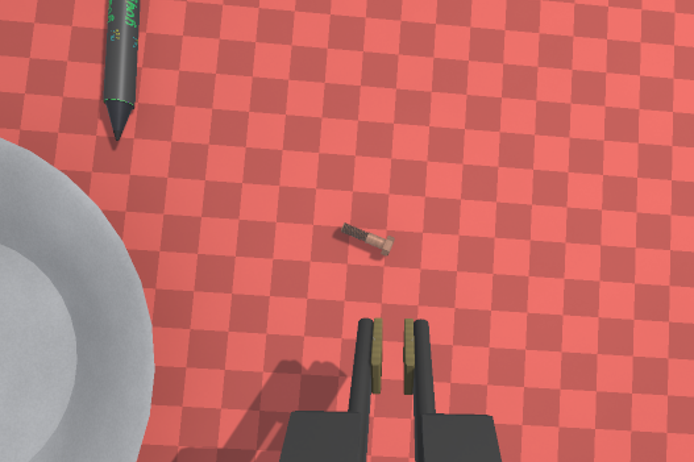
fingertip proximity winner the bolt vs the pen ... bolt
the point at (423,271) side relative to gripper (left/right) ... right
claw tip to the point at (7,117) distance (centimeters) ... 16
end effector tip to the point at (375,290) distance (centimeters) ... 3
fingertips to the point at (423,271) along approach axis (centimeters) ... 4
